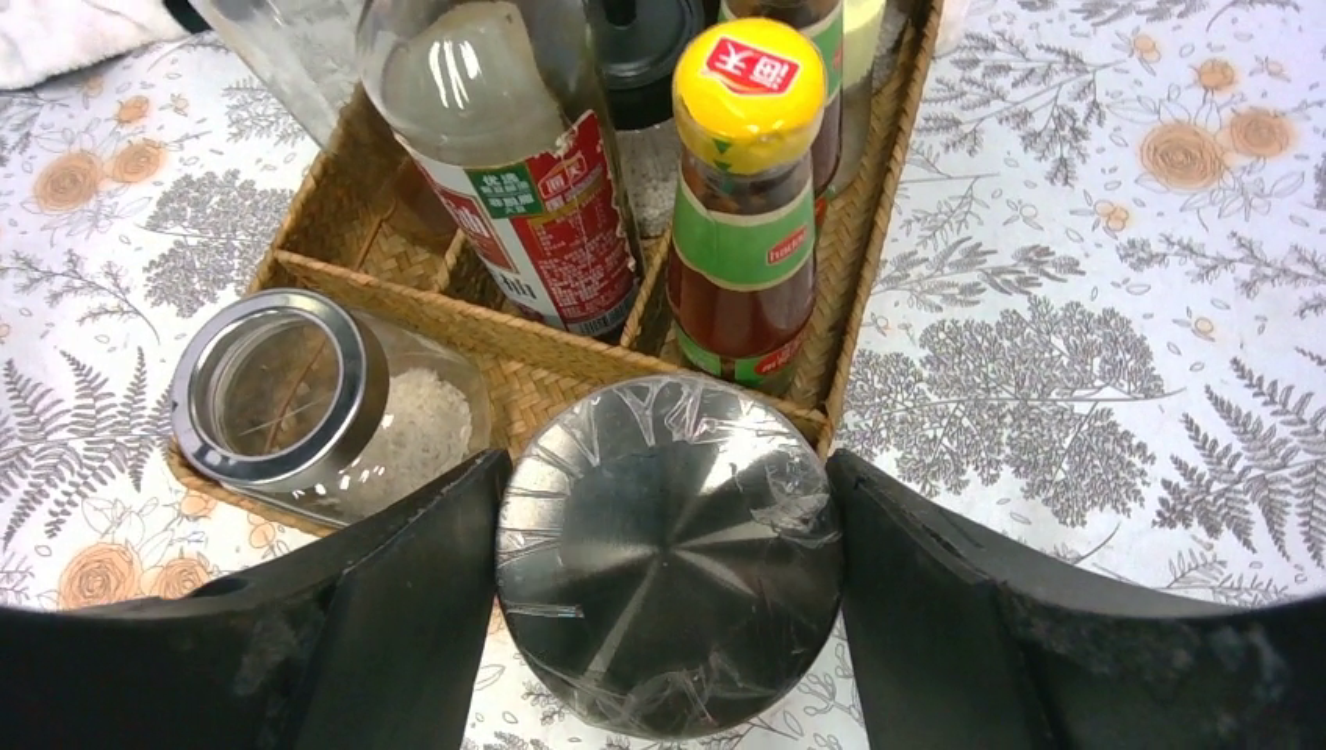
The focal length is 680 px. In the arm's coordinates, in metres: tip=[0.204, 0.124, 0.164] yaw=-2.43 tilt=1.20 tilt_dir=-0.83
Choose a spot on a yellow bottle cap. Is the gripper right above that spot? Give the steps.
Yellow bottle cap: pixel (748, 78)
Going straight down, the gripper lands at: (665, 465)
Offset right in the picture ≈ 0.021 m
Offset up in the picture ≈ 0.075 m
Picture right, in the arm's axes = (cos(yaw), sin(yaw)) = (cos(-2.43), sin(-2.43)) = (-0.757, -0.653)
Picture up, in the arm's axes = (-sin(yaw), cos(yaw)) = (0.653, -0.757)
Move = offset right × picture right + offset up × picture up = 0.021 × (-0.757, -0.653) + 0.075 × (0.653, -0.757) = (0.033, -0.070) m
New position = tip + move = (0.204, 0.124) + (0.033, -0.070) = (0.237, 0.054) m
Distance to move = √(0.033² + (-0.070)²) = 0.077 m
Lined up (within 0.02 m)? 0.077 ≥ 0.02, so no
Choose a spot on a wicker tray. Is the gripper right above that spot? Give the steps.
Wicker tray: pixel (347, 250)
Going straight down, the gripper lands at: (665, 465)
Offset right in the picture ≈ -0.174 m
Offset up in the picture ≈ 0.142 m
Picture right, in the arm's axes = (cos(yaw), sin(yaw)) = (cos(-2.43), sin(-2.43)) = (-0.757, -0.653)
Picture up, in the arm's axes = (-sin(yaw), cos(yaw)) = (0.653, -0.757)
Move = offset right × picture right + offset up × picture up = -0.174 × (-0.757, -0.653) + 0.142 × (0.653, -0.757) = (0.224, 0.006) m
New position = tip + move = (0.204, 0.124) + (0.224, 0.006) = (0.428, 0.130) m
Distance to move = √(0.224² + 0.006²) = 0.224 m
Lined up (within 0.02 m)? 0.224 ≥ 0.02, so no
